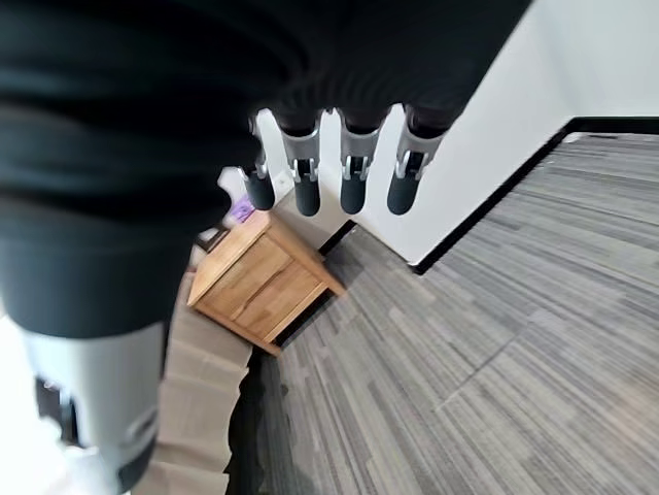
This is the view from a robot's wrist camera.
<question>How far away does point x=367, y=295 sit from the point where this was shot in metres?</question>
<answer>1.09</answer>
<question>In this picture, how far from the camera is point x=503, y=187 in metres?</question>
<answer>1.00</answer>
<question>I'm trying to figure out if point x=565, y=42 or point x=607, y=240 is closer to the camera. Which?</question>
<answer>point x=607, y=240</answer>
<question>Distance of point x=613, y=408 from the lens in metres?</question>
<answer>0.50</answer>
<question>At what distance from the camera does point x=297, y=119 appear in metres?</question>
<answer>0.12</answer>
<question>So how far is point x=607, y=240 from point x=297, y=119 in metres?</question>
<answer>0.84</answer>
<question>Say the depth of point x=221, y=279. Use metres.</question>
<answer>1.07</answer>
